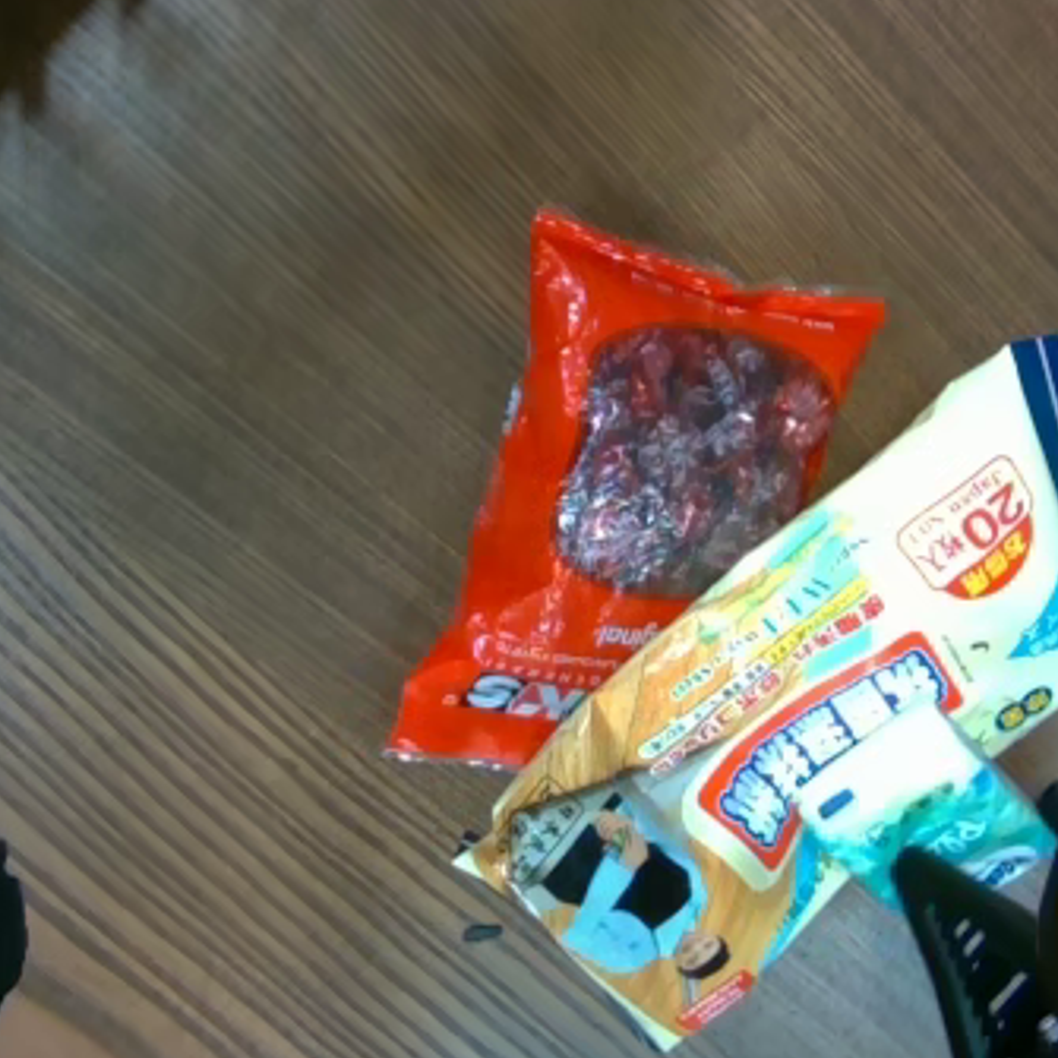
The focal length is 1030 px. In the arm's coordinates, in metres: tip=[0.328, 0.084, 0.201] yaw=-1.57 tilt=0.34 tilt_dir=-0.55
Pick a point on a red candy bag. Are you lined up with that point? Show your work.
Red candy bag: pixel (690, 371)
Going straight down, the gripper lands at: (396, 515)
Offset right in the picture ≈ 0.077 m
Offset up in the picture ≈ 0.043 m
Picture right, in the arm's axes = (cos(yaw), sin(yaw)) = (cos(-1.57), sin(-1.57)) = (0.001, -1.000)
Picture up, in the arm's axes = (-sin(yaw), cos(yaw)) = (1.000, 0.001)
Move = offset right × picture right + offset up × picture up = 0.077 × (0.001, -1.000) + 0.043 × (1.000, 0.001) = (0.043, -0.077) m
New position = tip + move = (0.328, 0.084) + (0.043, -0.077) = (0.371, 0.007) m
Distance to move = √(0.043² + (-0.077)²) = 0.088 m
Lined up (within 0.02 m)? 0.088 ≥ 0.02, so no
